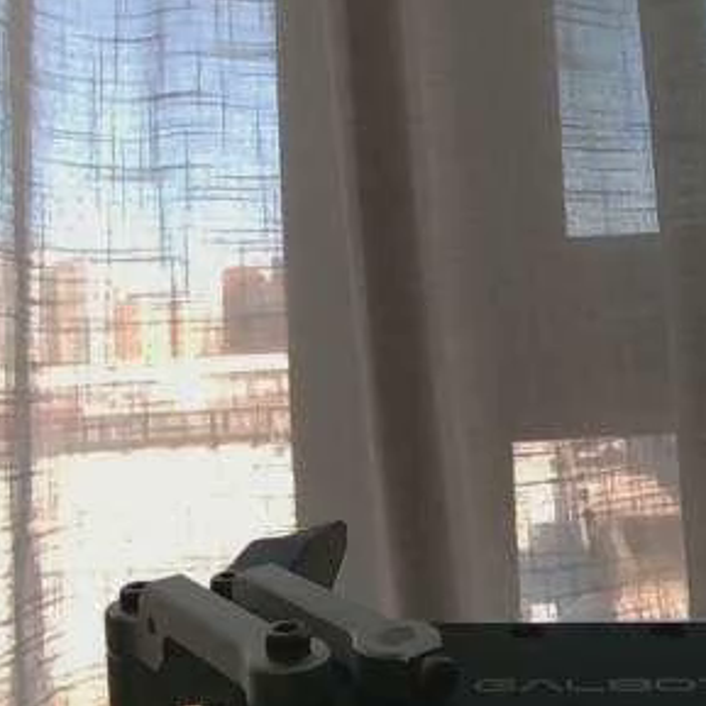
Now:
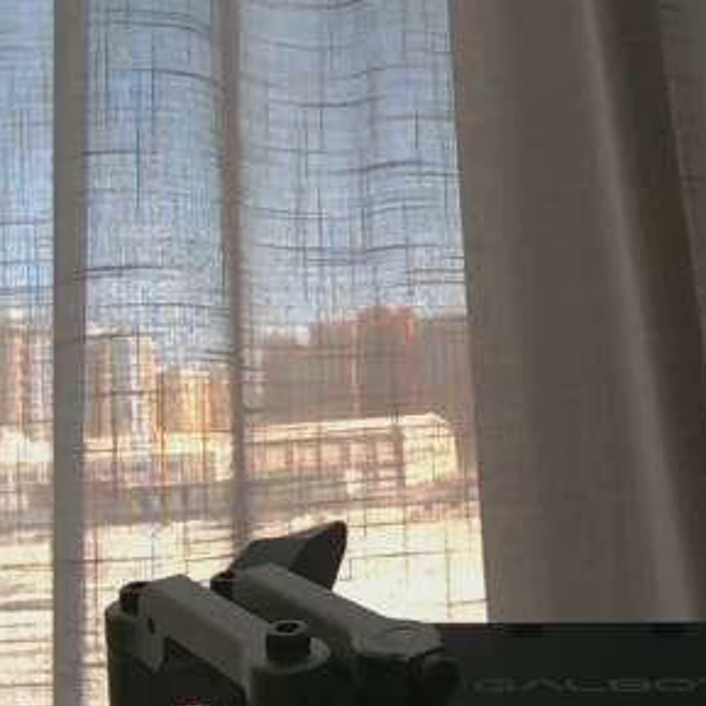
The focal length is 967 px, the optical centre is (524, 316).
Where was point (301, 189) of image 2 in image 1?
[95, 113]
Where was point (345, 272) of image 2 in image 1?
[134, 187]
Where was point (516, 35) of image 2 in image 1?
out of view
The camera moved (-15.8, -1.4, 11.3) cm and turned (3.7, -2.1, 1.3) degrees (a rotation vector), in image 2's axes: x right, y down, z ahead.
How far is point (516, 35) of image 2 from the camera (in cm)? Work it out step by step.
Match in image 1: out of view, so can't triangulate
Estimated depth ≈ 65.0 cm
